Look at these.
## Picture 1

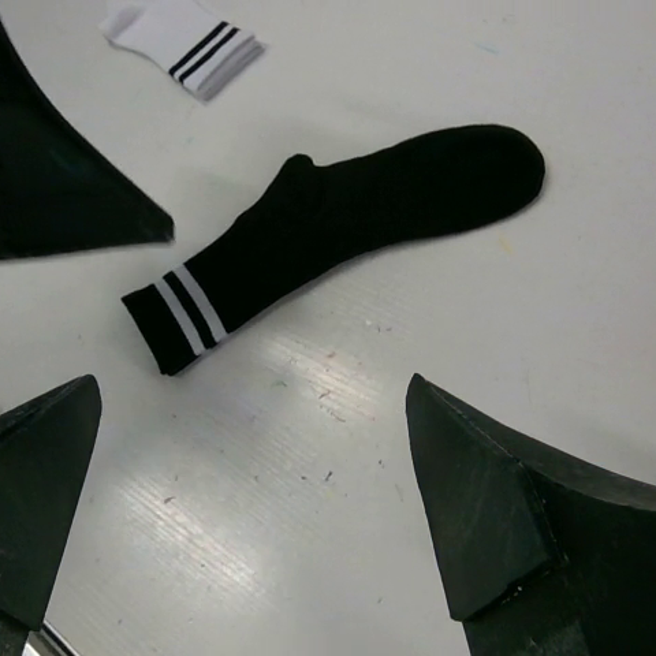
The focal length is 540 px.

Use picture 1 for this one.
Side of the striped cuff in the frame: left.
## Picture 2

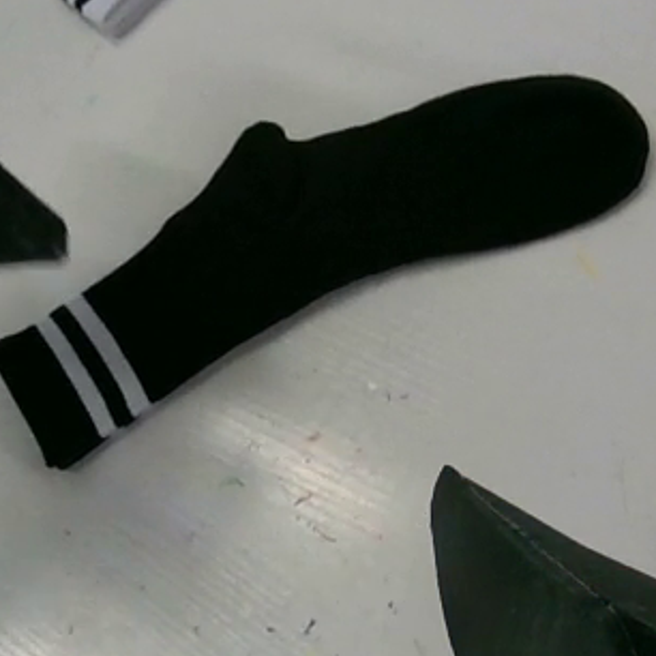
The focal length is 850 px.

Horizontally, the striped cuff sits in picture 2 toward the left.
